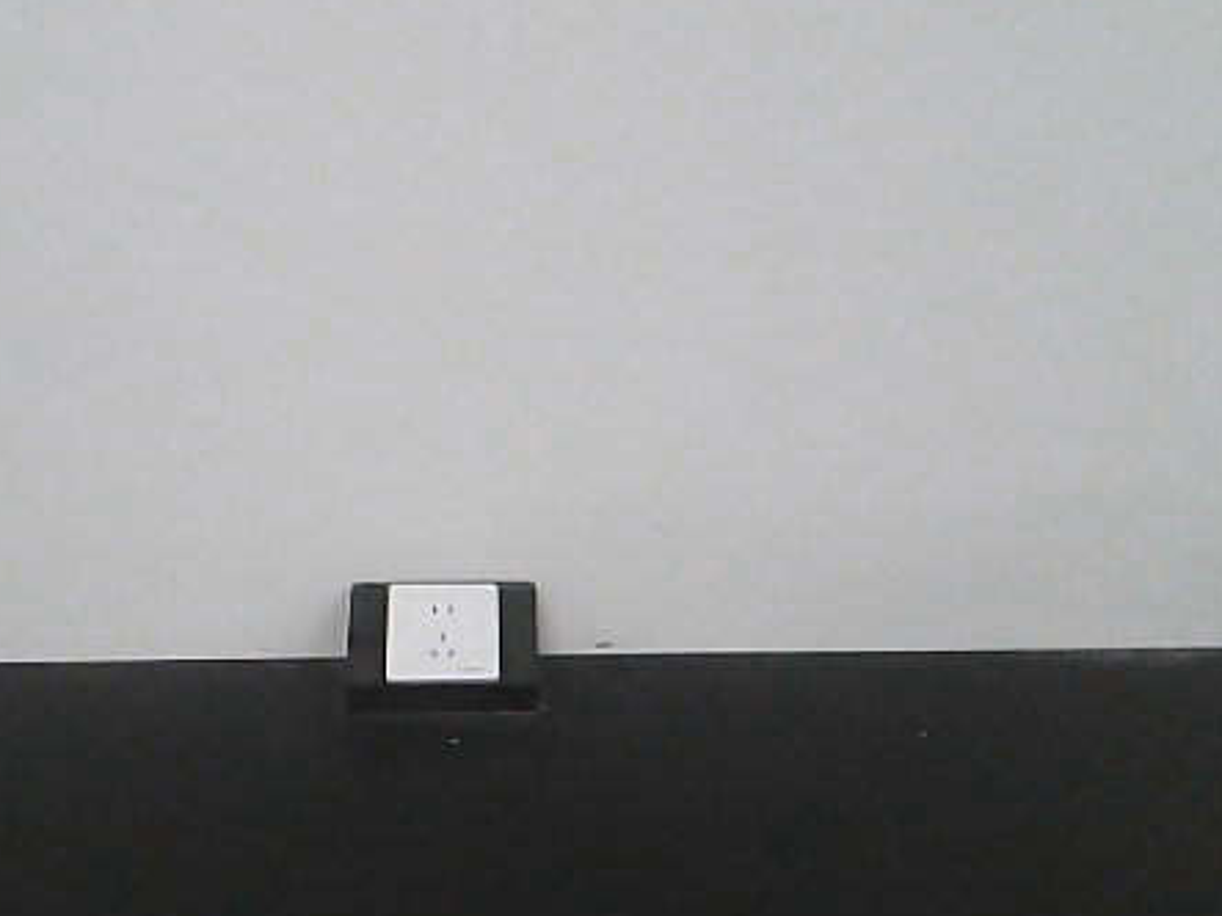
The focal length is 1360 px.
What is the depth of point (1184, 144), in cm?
96.3
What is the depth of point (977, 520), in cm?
108.0
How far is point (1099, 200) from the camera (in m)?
0.98
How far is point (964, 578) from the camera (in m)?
1.10
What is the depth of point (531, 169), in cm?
95.2
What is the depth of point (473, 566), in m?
1.08
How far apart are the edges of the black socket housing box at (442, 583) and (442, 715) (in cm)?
11.2
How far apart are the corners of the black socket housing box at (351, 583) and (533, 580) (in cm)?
14.6
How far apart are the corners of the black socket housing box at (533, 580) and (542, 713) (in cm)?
11.2
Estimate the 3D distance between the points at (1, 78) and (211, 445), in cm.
28.5
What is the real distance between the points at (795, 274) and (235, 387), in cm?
42.0
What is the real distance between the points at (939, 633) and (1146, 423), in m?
0.23
